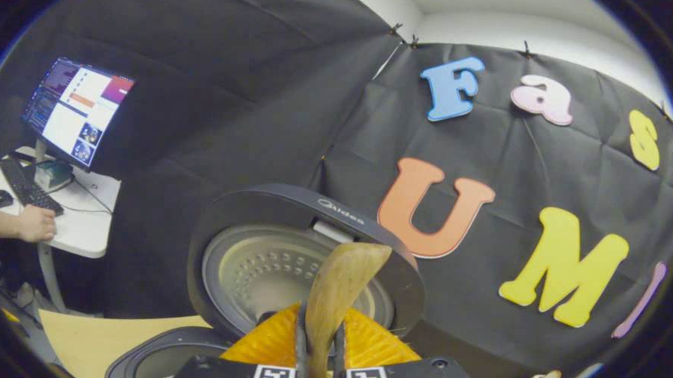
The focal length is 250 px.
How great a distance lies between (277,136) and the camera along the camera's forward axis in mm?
833

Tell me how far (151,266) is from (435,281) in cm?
97.8

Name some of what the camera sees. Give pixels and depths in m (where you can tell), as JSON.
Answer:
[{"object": "spoon", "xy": [342, 276], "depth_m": 0.101}, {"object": "lid", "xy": [262, 265]}]

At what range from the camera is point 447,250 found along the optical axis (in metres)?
0.601

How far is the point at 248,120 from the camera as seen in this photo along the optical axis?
2.747 ft

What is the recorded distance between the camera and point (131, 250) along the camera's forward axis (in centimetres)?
61.6

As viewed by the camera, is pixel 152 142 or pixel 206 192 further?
pixel 206 192

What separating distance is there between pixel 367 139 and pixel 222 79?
1.986 ft

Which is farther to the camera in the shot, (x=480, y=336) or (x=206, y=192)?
(x=206, y=192)

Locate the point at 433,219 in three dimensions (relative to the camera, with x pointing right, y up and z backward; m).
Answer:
(0.283, -0.100, -0.659)

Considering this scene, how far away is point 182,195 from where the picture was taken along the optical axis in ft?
2.417

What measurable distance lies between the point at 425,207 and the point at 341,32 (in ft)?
3.094

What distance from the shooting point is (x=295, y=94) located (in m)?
0.860

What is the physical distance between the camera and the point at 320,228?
0.513ft

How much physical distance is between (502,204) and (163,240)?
1.123 metres

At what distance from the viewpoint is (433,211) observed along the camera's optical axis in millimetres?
669

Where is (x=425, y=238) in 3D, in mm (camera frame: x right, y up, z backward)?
(255, -156, -646)
